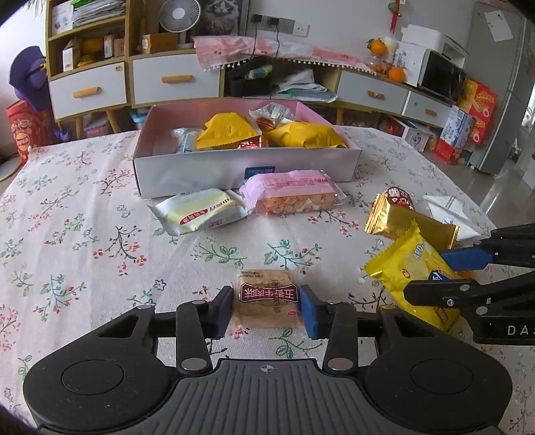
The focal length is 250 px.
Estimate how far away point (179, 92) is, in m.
0.851
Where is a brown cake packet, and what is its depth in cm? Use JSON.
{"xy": [266, 296], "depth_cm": 14.1}
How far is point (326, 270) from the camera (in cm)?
19.3
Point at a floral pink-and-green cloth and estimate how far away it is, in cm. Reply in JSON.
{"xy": [84, 250], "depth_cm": 17.7}
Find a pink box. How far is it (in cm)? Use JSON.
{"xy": [162, 172], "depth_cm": 21.5}
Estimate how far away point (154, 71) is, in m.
0.749
